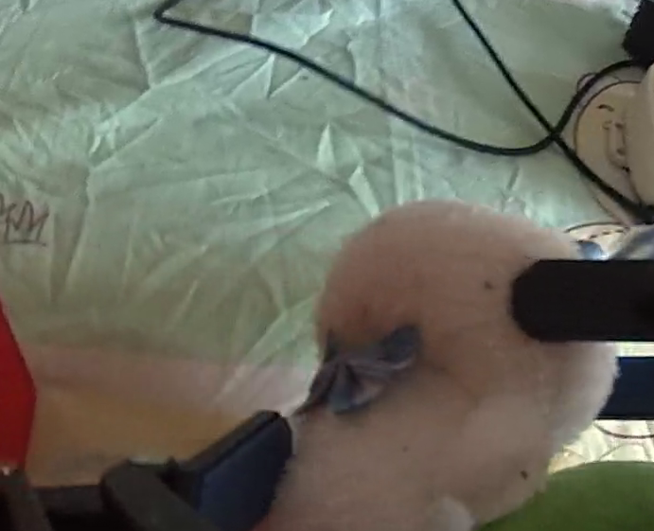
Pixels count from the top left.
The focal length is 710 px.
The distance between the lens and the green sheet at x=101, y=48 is 30.2 centimeters.
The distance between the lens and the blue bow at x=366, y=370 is 14.4 centimeters.
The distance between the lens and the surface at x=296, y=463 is 13.7 centimeters.
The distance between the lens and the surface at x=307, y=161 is 28.1 centimeters.
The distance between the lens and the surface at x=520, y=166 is 29.8 centimeters.
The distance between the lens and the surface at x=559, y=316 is 13.0 centimeters.
